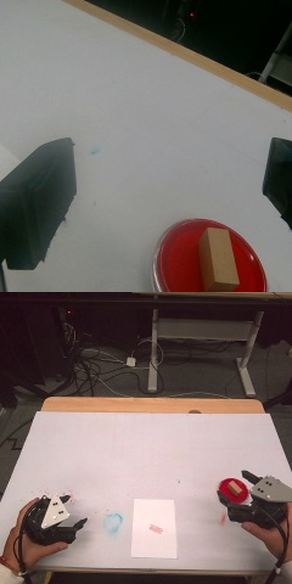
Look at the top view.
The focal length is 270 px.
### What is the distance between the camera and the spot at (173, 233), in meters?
about 0.191 m

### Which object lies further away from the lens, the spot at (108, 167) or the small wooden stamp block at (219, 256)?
the spot at (108, 167)

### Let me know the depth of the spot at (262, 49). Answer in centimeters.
about 159.0 cm

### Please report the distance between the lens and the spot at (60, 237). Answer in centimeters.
about 19.1 cm

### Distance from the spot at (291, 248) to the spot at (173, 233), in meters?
about 0.109 m

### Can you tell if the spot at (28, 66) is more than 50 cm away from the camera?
no

